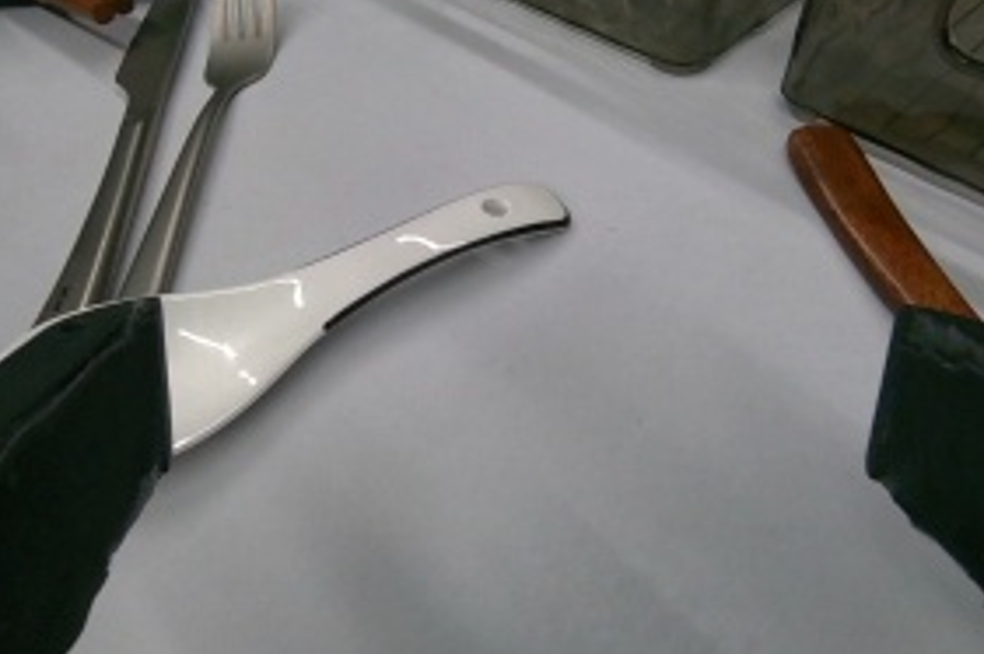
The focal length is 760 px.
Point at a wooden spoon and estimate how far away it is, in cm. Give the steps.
Position in the image: (863, 218)
Edges: (845, 251), (899, 212)
Apparent size = sqrt((899 - 845)**2 + (251 - 212)**2) = 67 px
Actual size ~ 1.6 cm
Distance = focal length * actual size / apparent size = 760 * 1.6 / 67 = 18.1 cm
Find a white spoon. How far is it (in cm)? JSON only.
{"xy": [348, 278], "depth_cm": 17.0}
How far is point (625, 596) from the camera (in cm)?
13.0
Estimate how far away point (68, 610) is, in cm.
6.9
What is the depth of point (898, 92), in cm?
18.1
